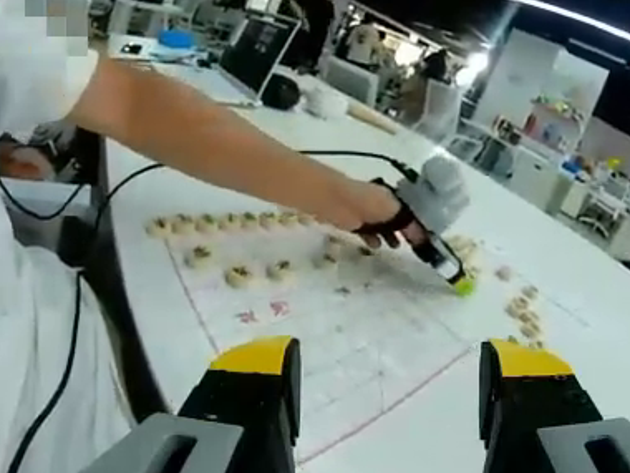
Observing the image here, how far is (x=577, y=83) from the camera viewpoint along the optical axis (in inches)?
116.86

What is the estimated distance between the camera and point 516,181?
3.023m

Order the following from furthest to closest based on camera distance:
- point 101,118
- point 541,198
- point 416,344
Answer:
point 541,198 > point 416,344 > point 101,118

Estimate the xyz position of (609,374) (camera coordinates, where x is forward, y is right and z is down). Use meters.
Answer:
(0.348, 0.404, 0.229)

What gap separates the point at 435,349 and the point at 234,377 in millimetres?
311

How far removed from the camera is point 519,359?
0.284 ft

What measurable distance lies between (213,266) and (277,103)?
73.3cm

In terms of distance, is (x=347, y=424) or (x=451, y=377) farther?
(x=451, y=377)

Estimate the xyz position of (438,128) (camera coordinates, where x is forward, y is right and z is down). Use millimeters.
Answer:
(2657, 1009, -884)

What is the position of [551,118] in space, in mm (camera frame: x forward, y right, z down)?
(3205, 2709, -1313)

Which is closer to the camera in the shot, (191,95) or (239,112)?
(191,95)

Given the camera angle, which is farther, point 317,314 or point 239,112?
point 239,112

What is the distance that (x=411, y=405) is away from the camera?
0.282m

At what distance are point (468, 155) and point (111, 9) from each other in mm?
5256

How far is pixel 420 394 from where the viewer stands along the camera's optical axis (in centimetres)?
29.5

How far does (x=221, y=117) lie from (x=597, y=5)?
412.4cm

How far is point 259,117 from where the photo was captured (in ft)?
2.868

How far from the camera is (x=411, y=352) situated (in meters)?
0.341

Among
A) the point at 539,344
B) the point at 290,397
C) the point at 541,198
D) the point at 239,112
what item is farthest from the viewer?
the point at 541,198

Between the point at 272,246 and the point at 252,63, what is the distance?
0.710m

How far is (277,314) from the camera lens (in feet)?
1.110

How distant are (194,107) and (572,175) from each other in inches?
145.98

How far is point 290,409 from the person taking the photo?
92mm
